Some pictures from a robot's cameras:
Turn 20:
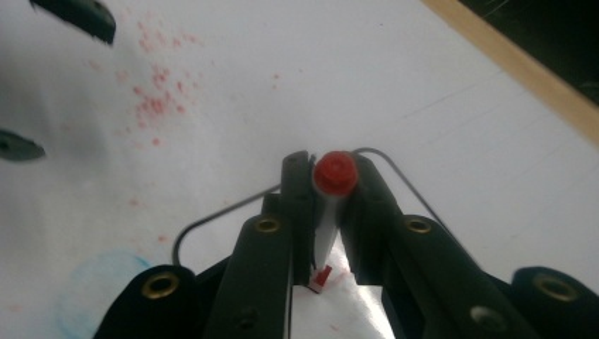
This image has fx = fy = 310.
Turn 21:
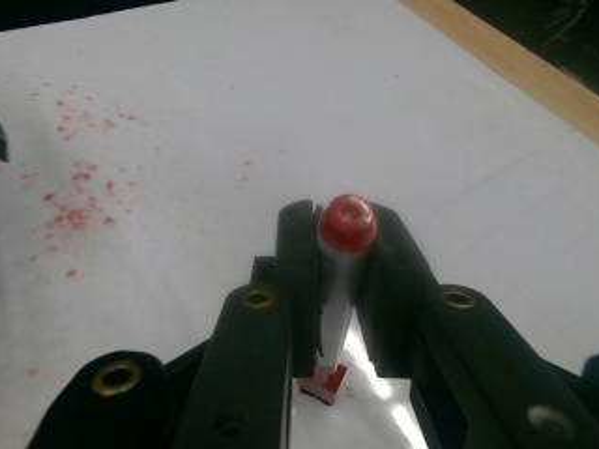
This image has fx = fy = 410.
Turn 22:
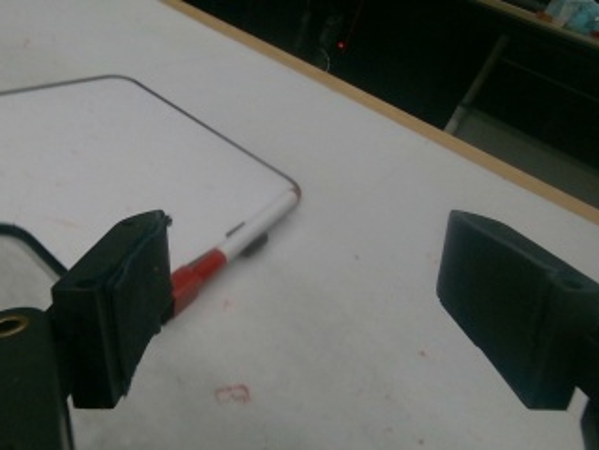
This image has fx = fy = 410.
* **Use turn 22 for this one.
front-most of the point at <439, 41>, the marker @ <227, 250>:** The marker @ <227, 250>
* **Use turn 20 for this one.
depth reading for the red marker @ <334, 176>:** 0.09 m
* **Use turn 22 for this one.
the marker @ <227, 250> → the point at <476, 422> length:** 0.14 m
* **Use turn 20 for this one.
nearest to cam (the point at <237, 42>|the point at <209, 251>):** The point at <209, 251>
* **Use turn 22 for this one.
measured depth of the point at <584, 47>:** 1.07 m
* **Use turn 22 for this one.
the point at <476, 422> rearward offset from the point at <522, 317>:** 0.11 m
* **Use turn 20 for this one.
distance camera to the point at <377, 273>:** 0.08 m
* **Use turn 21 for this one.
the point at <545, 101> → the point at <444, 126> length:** 0.11 m
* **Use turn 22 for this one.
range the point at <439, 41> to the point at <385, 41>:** 0.26 m
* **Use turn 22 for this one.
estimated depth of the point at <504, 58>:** 1.47 m
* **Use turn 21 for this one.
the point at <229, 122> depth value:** 0.26 m
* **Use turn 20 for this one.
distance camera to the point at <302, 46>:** 0.29 m
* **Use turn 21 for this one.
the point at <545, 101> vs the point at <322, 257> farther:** The point at <545, 101>
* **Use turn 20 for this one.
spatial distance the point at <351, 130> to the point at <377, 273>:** 0.17 m
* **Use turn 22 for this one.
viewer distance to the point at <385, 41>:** 1.75 m
